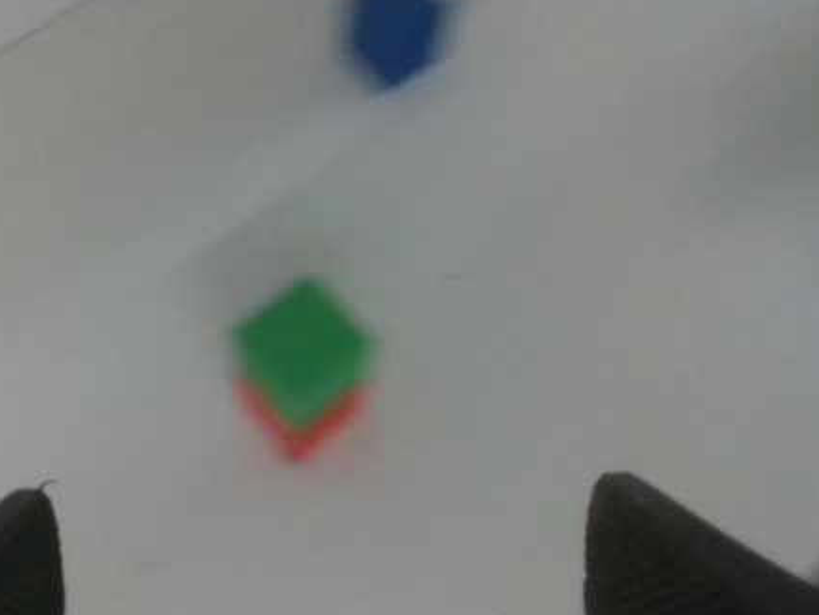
From this photo, how wide is the green cube at [303, 345]? (in millimeters) Number only. 55
